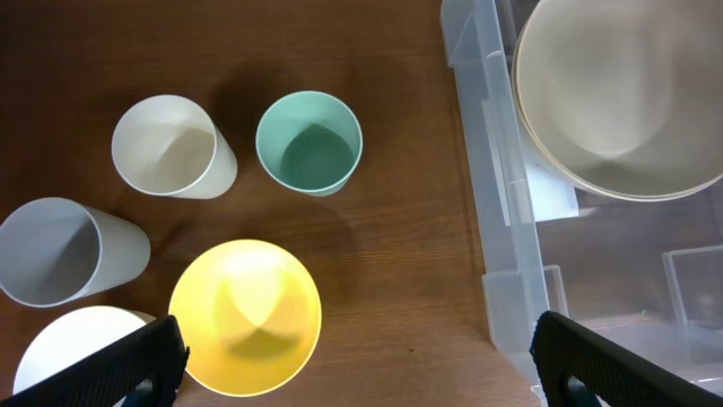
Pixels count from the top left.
Operator: Which side of centre would the glossy yellow bowl at x=244, y=300 appear on in a copy of this photo wrongly mirrored left-to-right once, left or right?
A) left
B) right
Robot: B)
Operator: Measuring the mint cup's sideways offset from the gripper along the camera's left-to-right axis, is it negative or positive?
A) negative
B) positive
Robot: A)
